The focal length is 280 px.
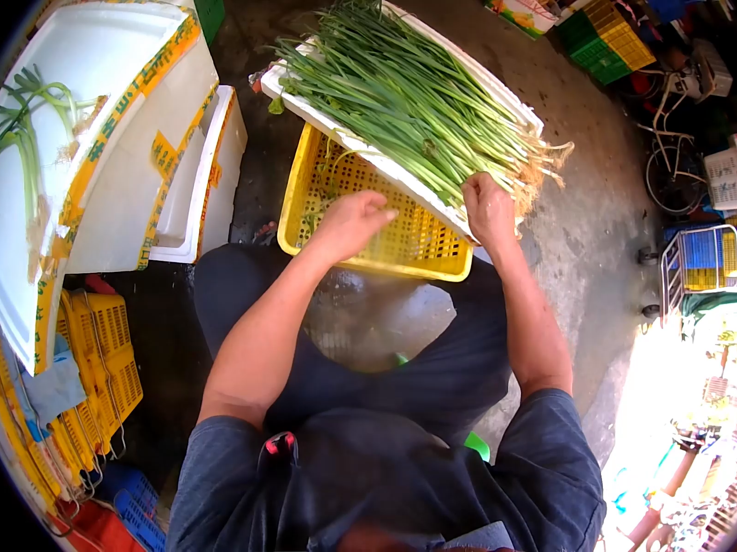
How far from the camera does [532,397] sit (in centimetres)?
31.9

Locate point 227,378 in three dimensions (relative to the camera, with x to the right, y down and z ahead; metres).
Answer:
(-0.171, 0.124, 0.293)

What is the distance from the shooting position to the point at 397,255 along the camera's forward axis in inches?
36.36

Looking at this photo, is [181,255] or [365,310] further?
[365,310]

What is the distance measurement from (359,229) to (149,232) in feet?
1.431

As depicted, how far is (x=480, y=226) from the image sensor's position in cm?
39.4

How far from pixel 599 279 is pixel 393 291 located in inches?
52.70

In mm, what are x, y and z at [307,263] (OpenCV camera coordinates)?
(-76, -15, 343)

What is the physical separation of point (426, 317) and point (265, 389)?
745 millimetres

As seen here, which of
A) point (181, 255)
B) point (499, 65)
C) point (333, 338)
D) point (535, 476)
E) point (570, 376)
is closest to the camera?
point (535, 476)

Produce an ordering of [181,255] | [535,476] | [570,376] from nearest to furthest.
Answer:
[535,476], [570,376], [181,255]

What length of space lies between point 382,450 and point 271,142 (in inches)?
36.11

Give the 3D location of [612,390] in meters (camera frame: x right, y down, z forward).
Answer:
(1.745, 0.866, 1.350)

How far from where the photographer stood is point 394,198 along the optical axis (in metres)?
0.936

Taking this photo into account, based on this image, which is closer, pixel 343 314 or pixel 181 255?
pixel 181 255

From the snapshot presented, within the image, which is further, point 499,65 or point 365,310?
point 499,65

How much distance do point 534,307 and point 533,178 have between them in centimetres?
35.0

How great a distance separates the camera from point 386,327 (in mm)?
936

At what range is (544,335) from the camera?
0.356 meters

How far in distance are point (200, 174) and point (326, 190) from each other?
438 mm

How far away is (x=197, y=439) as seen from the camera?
223mm

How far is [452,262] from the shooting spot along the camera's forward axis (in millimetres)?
653

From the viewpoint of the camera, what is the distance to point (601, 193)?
1276 mm
